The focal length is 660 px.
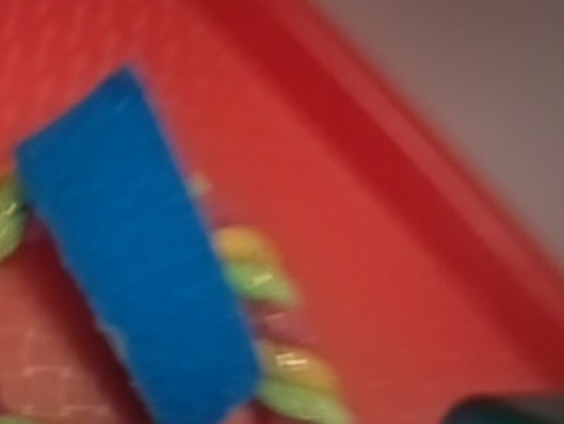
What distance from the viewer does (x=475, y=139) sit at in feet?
0.673

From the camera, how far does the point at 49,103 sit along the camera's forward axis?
15.7 centimetres

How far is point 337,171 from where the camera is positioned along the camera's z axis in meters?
0.186

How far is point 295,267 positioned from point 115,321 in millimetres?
62

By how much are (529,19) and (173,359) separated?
175mm

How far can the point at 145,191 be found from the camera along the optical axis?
12.2cm

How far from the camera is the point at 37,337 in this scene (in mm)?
137

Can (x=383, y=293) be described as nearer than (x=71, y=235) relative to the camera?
No

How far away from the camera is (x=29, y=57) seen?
0.159 m

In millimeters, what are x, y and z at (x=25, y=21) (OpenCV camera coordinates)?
(-64, -49, 162)

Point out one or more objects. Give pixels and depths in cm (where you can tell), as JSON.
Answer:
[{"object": "ring", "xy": [123, 381]}, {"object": "sponge", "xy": [139, 257], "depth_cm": 12.2}]

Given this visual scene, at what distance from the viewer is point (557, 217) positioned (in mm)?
207

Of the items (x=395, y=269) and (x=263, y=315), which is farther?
(x=395, y=269)

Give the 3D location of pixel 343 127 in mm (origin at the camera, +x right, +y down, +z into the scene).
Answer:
(17, -23, 187)

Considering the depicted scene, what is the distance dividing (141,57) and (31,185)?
6.7cm

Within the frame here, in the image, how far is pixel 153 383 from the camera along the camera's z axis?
0.123 meters
